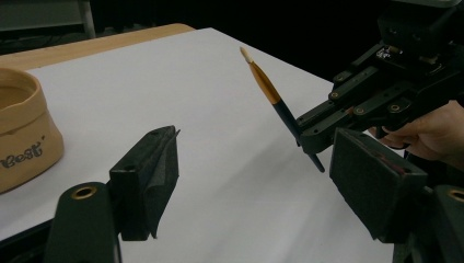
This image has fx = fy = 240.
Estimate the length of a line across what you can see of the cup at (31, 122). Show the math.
Physical size ≈ 9.0 cm
Endpoints: (31, 76), (31, 179)
Apparent size = 179 - 76 = 103 px
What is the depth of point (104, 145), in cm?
26.1
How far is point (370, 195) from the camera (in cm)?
7.6
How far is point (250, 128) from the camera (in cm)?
33.3
